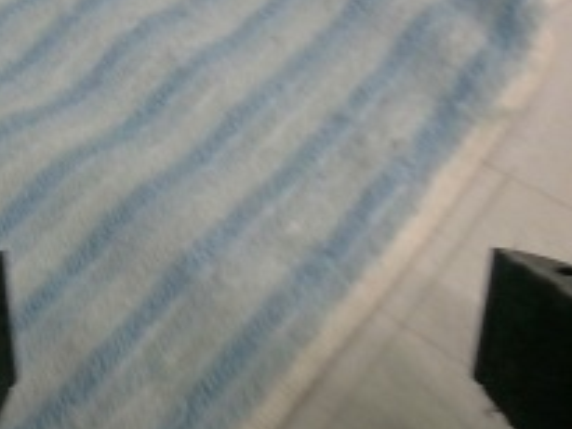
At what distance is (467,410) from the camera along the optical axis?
0.112m

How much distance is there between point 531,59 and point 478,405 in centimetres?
9.9

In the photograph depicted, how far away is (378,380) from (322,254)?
28 millimetres

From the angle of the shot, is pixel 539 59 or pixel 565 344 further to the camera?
pixel 539 59

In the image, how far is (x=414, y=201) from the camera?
14.0 centimetres

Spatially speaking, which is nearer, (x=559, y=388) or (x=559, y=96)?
(x=559, y=388)

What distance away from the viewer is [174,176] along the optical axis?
0.443ft

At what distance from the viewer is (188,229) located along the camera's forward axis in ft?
0.417

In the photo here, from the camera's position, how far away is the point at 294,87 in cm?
15.6

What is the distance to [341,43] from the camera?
0.168 meters

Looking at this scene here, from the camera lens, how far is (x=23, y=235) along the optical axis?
12.1 centimetres

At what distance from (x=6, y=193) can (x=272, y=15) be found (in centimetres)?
8.8

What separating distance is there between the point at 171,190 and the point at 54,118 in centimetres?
3.6

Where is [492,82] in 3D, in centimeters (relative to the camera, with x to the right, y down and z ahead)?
(5.0, -3.3, 16.6)

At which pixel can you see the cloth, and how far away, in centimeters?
(149, 137), 14.1 centimeters

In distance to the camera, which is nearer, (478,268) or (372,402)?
(372,402)

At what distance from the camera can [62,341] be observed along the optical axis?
108mm

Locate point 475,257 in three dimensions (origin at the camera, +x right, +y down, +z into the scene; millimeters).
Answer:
(38, 9, 133)
